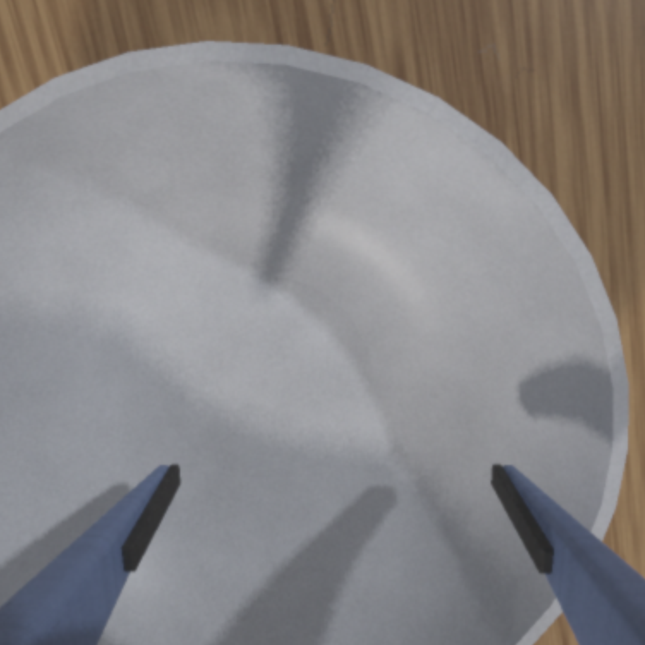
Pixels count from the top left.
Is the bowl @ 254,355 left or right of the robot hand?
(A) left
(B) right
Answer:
(A) left
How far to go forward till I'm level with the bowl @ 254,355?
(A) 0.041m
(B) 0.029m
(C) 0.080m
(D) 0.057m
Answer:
(B) 0.029m
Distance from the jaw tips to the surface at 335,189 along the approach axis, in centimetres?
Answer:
1.9cm
